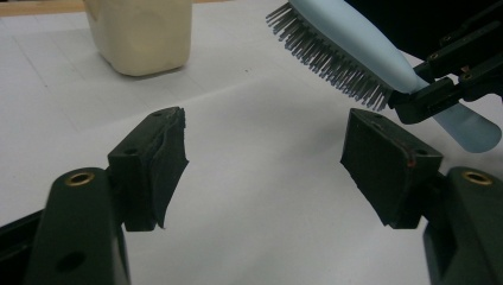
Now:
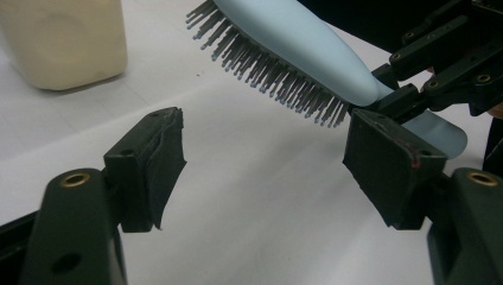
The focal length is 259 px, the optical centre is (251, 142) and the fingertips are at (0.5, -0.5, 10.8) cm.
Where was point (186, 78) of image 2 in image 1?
[237, 73]
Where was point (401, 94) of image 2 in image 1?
[437, 86]
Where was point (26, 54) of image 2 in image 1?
[120, 43]
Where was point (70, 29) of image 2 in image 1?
[154, 24]
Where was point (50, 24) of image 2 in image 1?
[141, 19]
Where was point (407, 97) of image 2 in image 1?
[443, 89]
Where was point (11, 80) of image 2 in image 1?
[100, 66]
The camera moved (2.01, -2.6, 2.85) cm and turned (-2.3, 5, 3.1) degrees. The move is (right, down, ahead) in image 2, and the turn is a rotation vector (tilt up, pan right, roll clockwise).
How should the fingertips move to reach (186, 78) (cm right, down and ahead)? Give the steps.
Match in image 1: (237, 73)
Lens distortion: small
Corrected for the turn = (237, 73) rotated by (2.3, -5, -3.1) degrees = (210, 63)
Disparity in x = 210 - 186 = 24 px
Pixels from centre = 210 - 251 = -41 px
Depth = (focal length * move right - pixels from centre * move ahead) / disparity = (259 * 2.01 - (-41) * 2.85) / 24 = (520.59 - (-116.85)) / 24 = 637.44 / 24 = 26.6 cm
Right of the camera = (x - centre x) * depth / focal length = (186 - 251) * 26.6 / 259 = -6.7 cm
Down from the camera = (y - centre y) * depth / focal length = (78 - 142) * 26.6 / 259 = -6.6 cm
Offset = (right, down, depth) - fingertips = (-6.7, -6.6, 26.6) - (0.5, -0.5, 10.8) = (-7.2, -6.1, 15.8) cm
Between the fingers? no
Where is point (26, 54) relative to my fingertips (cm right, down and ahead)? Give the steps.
Match in image 1: (120, 43)
Lens distortion: small
Corrected for the turn = (120, 43) rotated by (2.3, -5, -3.1) degrees = (82, 34)
Disparity in x = 82 - 26 = 56 px
Pixels from centre = 82 - 251 = -169 px
Depth = (focal length * move right - pixels from centre * move ahead) / disparity = (259 * 2.01 - (-169) * 2.85) / 56 = (520.59 - (-481.65)) / 56 = 1002.24 / 56 = 17.9 cm
Right of the camera: about -15.8 cm
Down from the camera: about -6.2 cm
Offset = (right, down, depth) - fingertips = (-15.8, -6.2, 17.9) - (0.5, -0.5, 10.8) = (-16.3, -5.7, 7.1) cm
Between the fingers? no
